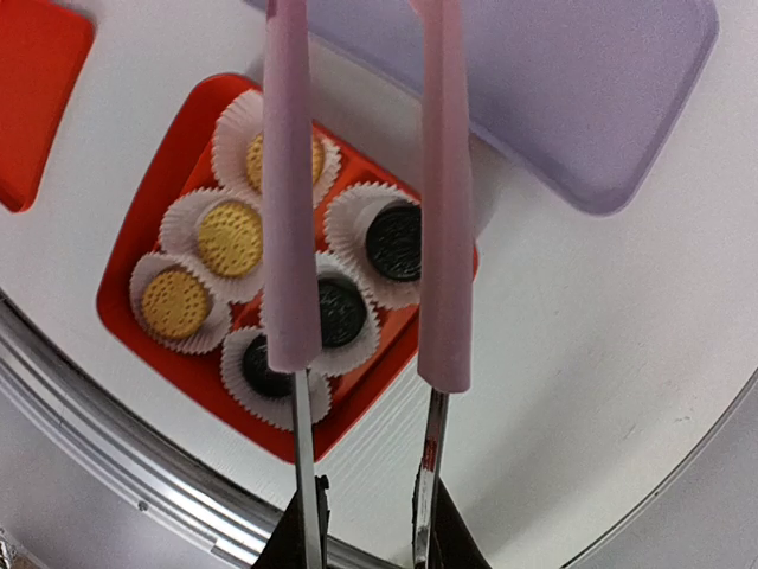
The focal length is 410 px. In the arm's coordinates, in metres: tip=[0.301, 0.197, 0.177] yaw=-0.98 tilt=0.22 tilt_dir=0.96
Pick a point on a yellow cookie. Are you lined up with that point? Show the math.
Yellow cookie: pixel (230, 236)
Going straight down, the gripper lands at: (387, 308)
Gap right in the image ≈ -0.101 m
Gap up in the image ≈ 0.043 m
Image right, in the arm's axes = (cos(yaw), sin(yaw)) = (cos(-0.98), sin(-0.98)) = (0.557, -0.830)
Image up, in the arm's axes = (-sin(yaw), cos(yaw)) = (0.830, 0.557)
Move = gap right × image right + gap up × image up = -0.101 × (0.557, -0.830) + 0.043 × (0.830, 0.557) = (-0.021, 0.108) m
Goal = tip + move = (0.301, 0.197) + (-0.021, 0.108) = (0.280, 0.305) m
Distance to move = √((-0.021)² + 0.108²) = 0.110 m
Lined up (within 0.02 m)? 0.110 ≥ 0.02, so no
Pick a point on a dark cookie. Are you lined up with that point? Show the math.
Dark cookie: pixel (393, 236)
Going straight down, the gripper lands at: (387, 308)
Gap right in the image ≈ 0.004 m
Gap up in the image ≈ 0.042 m
Image right, in the arm's axes = (cos(yaw), sin(yaw)) = (cos(-0.98), sin(-0.98)) = (0.557, -0.830)
Image up, in the arm's axes = (-sin(yaw), cos(yaw)) = (0.830, 0.557)
Move = gap right × image right + gap up × image up = 0.004 × (0.557, -0.830) + 0.042 × (0.830, 0.557) = (0.037, 0.020) m
Goal = tip + move = (0.301, 0.197) + (0.037, 0.020) = (0.338, 0.217) m
Distance to move = √(0.037² + 0.020²) = 0.042 m
Lined up (within 0.02 m)? 0.042 ≥ 0.02, so no
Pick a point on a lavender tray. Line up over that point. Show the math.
Lavender tray: pixel (583, 83)
Going straight down, the gripper lands at: (387, 308)
Gap right in the image ≈ 0.128 m
Gap up in the image ≈ 0.144 m
Image right, in the arm's axes = (cos(yaw), sin(yaw)) = (cos(-0.98), sin(-0.98)) = (0.557, -0.830)
Image up, in the arm's axes = (-sin(yaw), cos(yaw)) = (0.830, 0.557)
Move = gap right × image right + gap up × image up = 0.128 × (0.557, -0.830) + 0.144 × (0.830, 0.557) = (0.191, -0.026) m
Goal = tip + move = (0.301, 0.197) + (0.191, -0.026) = (0.492, 0.171) m
Distance to move = √(0.191² + (-0.026)²) = 0.193 m
Lined up to begin with (within 0.02 m)? 0.193 ≥ 0.02, so no
